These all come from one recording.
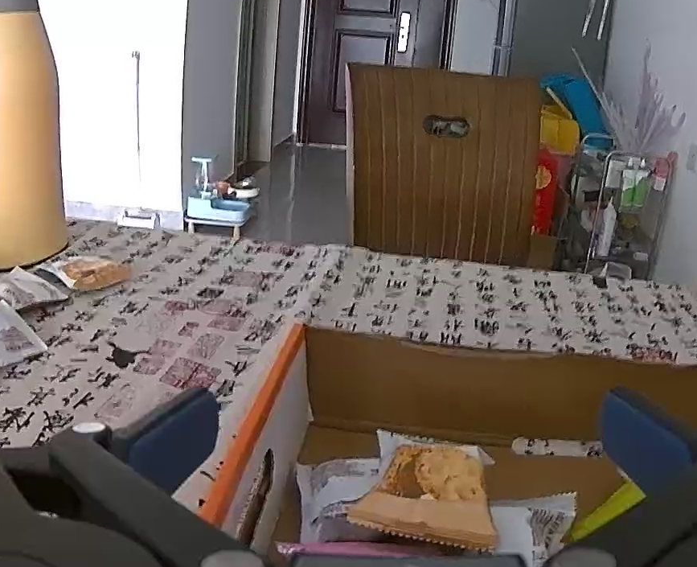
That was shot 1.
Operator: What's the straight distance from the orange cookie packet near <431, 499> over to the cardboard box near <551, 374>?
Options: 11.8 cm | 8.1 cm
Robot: 11.8 cm
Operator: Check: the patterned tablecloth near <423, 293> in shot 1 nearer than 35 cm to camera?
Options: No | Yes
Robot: No
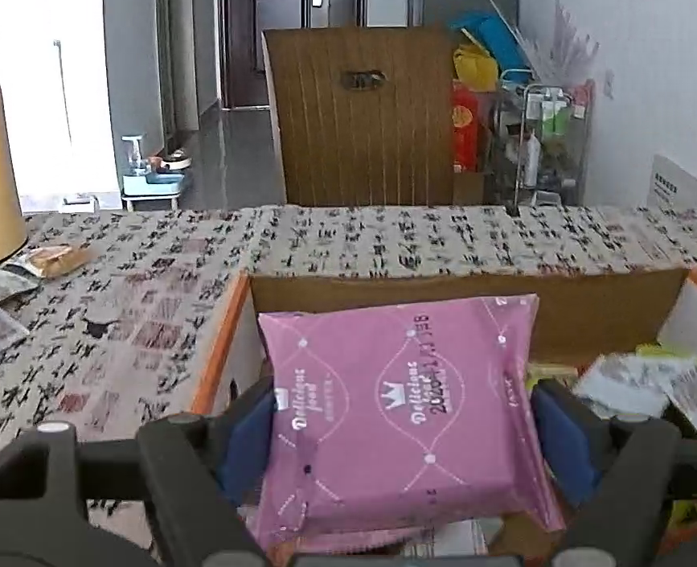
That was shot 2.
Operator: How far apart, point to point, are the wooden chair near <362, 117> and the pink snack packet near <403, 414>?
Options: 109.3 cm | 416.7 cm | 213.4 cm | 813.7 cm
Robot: 109.3 cm
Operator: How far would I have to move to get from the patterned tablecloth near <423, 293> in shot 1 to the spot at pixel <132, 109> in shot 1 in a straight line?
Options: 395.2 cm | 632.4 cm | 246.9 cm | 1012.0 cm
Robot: 246.9 cm
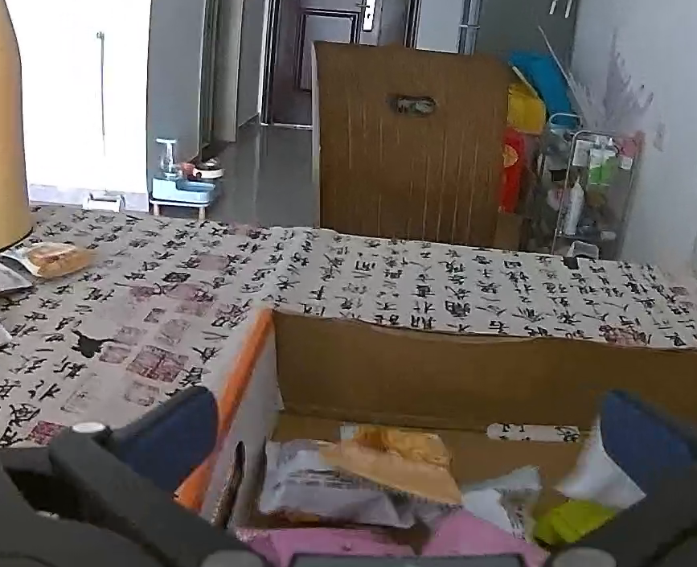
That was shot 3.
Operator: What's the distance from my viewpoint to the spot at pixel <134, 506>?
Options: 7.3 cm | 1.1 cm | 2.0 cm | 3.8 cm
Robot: 7.3 cm
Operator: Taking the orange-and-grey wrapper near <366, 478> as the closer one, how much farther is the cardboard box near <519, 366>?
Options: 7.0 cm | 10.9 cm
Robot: 7.0 cm
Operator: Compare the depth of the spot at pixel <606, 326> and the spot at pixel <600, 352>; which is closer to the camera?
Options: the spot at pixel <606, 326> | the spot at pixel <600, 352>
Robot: the spot at pixel <600, 352>
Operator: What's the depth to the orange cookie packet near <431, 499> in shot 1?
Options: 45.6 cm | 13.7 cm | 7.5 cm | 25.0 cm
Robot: 25.0 cm
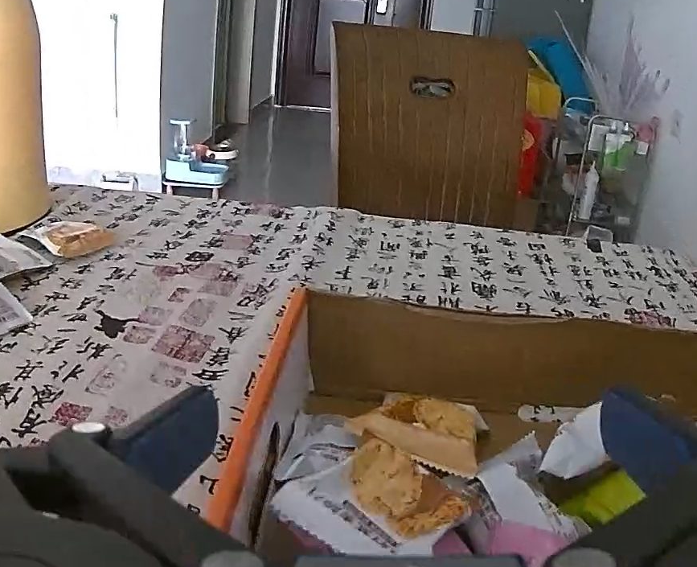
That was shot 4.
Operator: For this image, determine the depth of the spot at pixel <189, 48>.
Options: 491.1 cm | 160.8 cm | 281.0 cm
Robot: 281.0 cm
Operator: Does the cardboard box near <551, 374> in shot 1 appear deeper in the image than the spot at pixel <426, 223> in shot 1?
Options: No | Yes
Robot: No
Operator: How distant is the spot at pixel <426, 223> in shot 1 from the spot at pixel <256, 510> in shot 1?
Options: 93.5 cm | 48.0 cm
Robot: 93.5 cm
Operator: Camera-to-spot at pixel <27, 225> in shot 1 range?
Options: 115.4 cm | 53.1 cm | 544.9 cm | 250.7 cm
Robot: 53.1 cm
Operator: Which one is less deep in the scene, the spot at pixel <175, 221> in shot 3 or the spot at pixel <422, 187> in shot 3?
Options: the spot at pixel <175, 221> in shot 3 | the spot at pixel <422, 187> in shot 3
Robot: the spot at pixel <175, 221> in shot 3
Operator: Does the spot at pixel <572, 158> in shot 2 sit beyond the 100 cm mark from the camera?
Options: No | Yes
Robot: Yes
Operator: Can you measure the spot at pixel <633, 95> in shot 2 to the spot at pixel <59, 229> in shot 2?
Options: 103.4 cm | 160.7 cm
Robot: 160.7 cm
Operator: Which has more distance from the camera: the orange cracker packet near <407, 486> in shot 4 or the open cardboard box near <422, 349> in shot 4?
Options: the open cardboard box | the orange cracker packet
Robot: the open cardboard box
